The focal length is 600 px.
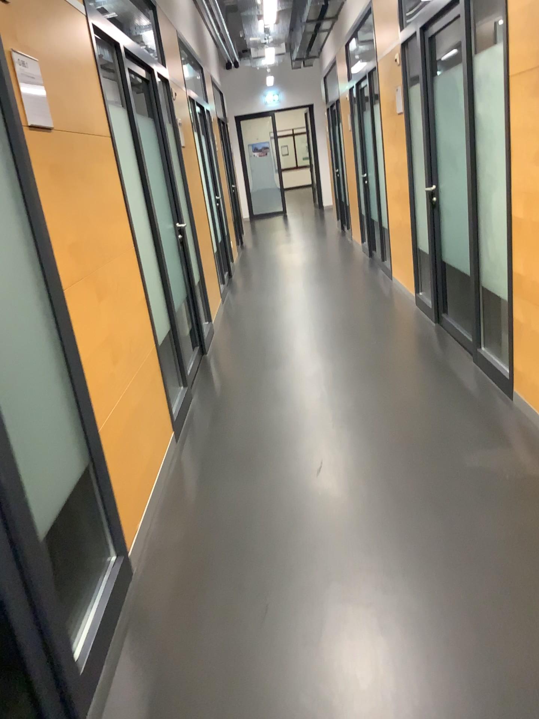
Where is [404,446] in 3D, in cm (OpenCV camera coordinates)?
(66, 46, 288)

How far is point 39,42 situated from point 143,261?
3.98 ft

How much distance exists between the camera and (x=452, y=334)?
4348mm

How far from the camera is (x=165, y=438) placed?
3053mm

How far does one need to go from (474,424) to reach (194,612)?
173 cm

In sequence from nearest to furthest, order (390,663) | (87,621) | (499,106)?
(390,663) → (87,621) → (499,106)

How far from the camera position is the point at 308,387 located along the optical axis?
3.77m

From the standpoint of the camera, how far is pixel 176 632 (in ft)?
6.28

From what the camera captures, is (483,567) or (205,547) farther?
(205,547)

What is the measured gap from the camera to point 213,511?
2.56 meters

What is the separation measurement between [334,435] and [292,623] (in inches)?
51.9

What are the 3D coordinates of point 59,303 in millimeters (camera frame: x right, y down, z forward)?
(-640, -148, 1825)

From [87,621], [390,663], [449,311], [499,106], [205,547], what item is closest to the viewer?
[390,663]

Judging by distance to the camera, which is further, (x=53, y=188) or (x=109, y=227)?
(x=109, y=227)

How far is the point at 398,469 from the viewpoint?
2.69 m

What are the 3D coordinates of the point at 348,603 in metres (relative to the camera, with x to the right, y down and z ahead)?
(0.26, 0.81, 1.92)

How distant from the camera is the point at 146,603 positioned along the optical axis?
2055mm

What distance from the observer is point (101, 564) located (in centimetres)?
211

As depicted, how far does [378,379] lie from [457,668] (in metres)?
2.24

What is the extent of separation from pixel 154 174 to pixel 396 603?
262 cm

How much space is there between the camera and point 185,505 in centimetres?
262

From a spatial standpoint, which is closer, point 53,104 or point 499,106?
point 53,104

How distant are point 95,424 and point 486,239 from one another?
2319mm
